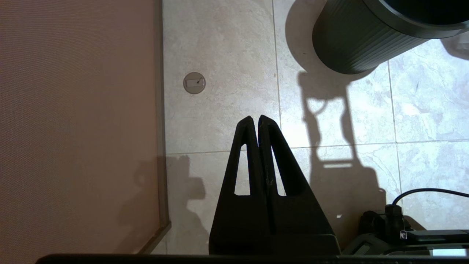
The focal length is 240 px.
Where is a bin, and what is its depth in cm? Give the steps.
Position in the image: (351, 40)
Edge pixels: (312, 37), (451, 37)
Apparent size = 451 - 312 = 139 px
Physical size ~ 29.6 cm
Depth = focal length * physical size / apparent size = 240 * 29.6 / 139 = 51.1 cm
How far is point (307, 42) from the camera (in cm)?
64.7
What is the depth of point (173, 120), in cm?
62.3
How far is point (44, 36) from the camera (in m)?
0.246
